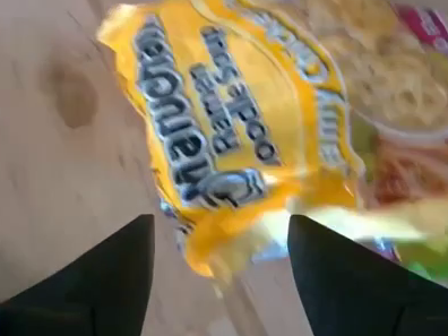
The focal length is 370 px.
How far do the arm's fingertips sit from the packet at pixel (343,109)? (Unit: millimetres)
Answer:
54 millimetres
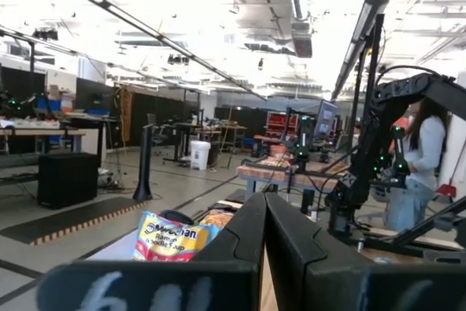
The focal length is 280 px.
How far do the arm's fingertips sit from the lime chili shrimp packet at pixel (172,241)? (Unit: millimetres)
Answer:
376 millimetres
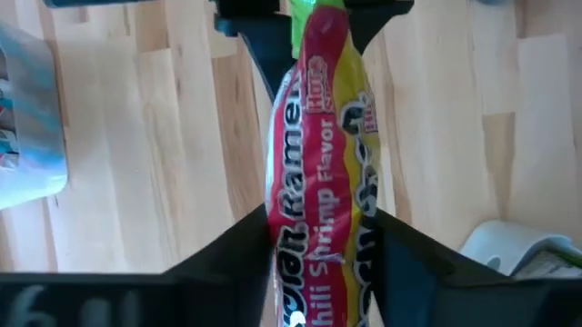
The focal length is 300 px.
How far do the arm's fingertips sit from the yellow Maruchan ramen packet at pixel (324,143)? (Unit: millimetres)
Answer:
41 millimetres
